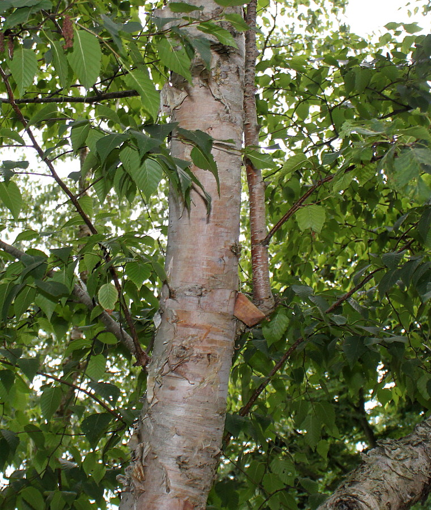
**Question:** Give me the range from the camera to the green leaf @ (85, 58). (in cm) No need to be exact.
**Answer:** Roughly 69 centimeters from the viewpoint.

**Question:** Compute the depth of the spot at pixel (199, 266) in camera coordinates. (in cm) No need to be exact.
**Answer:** 82 centimeters from the camera.

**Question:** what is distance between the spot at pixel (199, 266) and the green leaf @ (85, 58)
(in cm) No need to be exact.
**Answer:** Looks like 29 centimeters.

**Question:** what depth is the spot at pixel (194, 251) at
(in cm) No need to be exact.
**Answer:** About 83 centimeters.

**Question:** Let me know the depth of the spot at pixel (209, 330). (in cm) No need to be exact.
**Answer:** The spot at pixel (209, 330) sits about 80 centimeters away.

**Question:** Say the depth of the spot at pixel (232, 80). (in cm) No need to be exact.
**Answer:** Roughly 91 centimeters.

